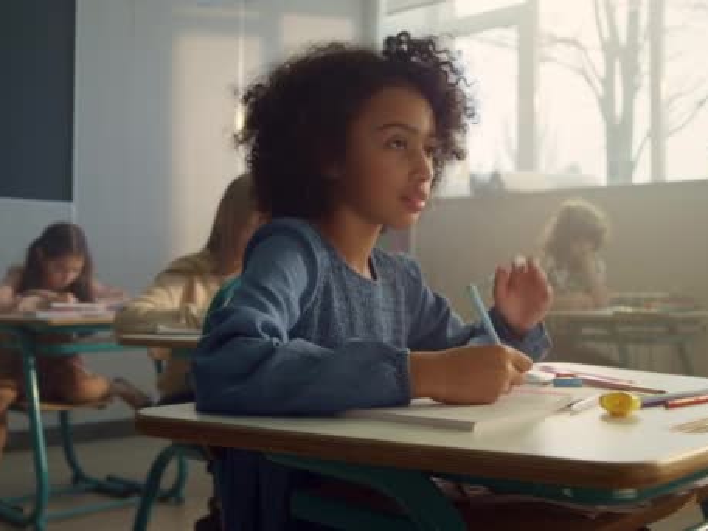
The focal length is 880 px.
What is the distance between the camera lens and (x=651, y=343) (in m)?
3.70

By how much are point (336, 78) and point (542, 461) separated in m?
0.74

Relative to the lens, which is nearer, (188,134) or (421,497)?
(421,497)

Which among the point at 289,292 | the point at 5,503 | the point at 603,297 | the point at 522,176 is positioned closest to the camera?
the point at 289,292

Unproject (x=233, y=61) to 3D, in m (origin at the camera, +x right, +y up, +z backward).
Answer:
(-0.68, 1.15, -4.98)

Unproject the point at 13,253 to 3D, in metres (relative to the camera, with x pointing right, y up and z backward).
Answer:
(-1.57, 0.05, -4.09)

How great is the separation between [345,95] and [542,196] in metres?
3.49

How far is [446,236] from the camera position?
5.05m

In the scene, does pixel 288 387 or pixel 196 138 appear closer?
pixel 288 387

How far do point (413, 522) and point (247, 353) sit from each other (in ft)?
0.75

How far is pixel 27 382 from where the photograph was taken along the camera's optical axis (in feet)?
9.61

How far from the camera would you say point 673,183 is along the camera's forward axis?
13.2 feet

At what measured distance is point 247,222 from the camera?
261cm

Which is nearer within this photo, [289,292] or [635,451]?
[635,451]

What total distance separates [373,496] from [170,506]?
7.31 feet

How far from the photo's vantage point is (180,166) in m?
4.73

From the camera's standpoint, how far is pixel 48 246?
11.3 feet

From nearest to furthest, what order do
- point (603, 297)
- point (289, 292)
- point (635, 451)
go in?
1. point (635, 451)
2. point (289, 292)
3. point (603, 297)

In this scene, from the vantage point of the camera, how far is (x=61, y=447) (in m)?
4.14

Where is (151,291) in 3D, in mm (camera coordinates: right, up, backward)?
(-597, -75, -2614)

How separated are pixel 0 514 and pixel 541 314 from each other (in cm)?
237

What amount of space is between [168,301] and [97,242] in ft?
6.29

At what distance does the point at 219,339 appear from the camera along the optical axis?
828 millimetres
